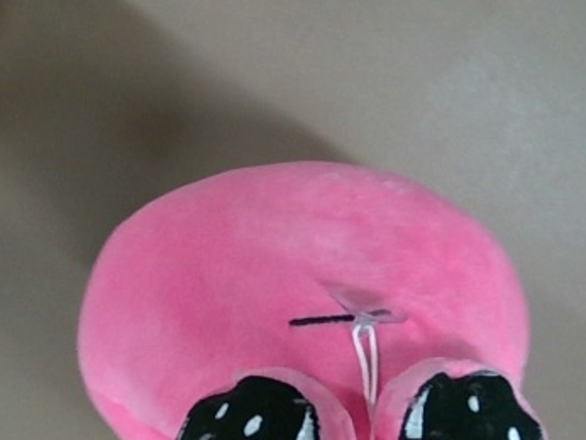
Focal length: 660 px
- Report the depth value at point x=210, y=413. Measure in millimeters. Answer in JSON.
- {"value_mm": 171}
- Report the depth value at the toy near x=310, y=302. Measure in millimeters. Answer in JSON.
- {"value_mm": 215}
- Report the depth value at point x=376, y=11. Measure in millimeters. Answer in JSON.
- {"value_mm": 445}
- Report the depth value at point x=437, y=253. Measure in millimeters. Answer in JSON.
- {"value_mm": 220}
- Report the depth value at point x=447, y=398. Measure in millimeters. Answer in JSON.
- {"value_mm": 176}
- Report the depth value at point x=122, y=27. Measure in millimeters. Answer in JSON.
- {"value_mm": 464}
